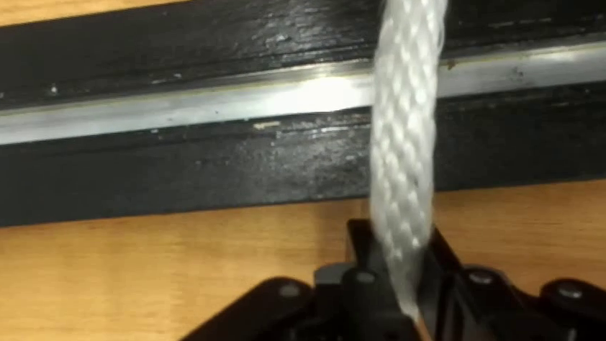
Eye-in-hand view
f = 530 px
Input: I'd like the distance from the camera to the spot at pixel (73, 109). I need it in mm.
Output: 178 mm
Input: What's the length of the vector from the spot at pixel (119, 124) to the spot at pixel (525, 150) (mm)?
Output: 128 mm
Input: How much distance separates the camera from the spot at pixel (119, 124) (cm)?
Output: 17.7 cm
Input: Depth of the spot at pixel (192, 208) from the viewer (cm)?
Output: 16.5 cm
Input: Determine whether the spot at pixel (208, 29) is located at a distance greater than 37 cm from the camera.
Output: no
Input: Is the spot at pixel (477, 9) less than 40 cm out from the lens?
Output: yes
